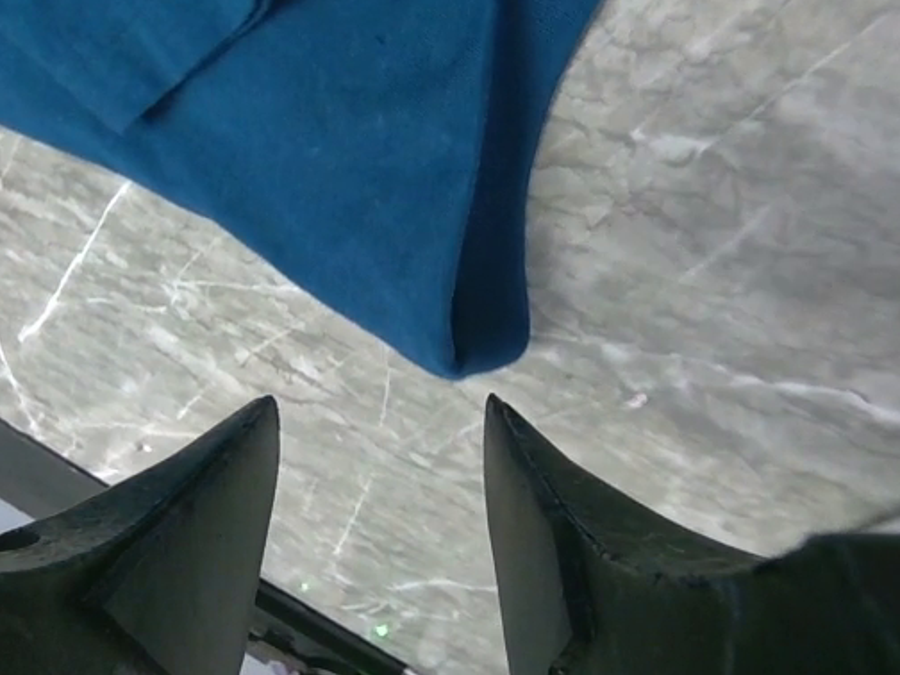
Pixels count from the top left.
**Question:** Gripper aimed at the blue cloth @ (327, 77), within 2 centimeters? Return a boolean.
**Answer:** False

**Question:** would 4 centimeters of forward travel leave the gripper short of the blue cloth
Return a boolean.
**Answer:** True

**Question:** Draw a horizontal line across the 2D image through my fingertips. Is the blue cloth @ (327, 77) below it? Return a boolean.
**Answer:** False

